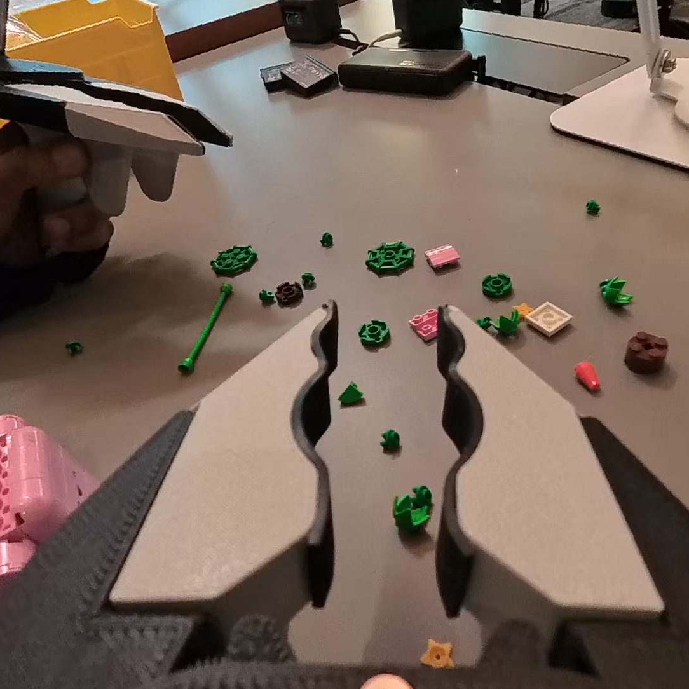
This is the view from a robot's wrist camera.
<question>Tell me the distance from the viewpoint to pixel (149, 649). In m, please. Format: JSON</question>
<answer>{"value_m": 0.060}</answer>
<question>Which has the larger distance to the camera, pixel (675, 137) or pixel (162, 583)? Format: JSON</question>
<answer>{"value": "pixel (675, 137)"}</answer>
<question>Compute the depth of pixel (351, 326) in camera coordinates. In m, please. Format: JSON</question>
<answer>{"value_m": 0.275}</answer>
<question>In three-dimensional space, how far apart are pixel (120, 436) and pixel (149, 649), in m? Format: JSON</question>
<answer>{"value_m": 0.211}</answer>
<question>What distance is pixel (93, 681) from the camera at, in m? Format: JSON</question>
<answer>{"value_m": 0.057}</answer>
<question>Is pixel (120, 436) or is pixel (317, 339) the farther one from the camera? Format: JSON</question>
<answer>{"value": "pixel (120, 436)"}</answer>
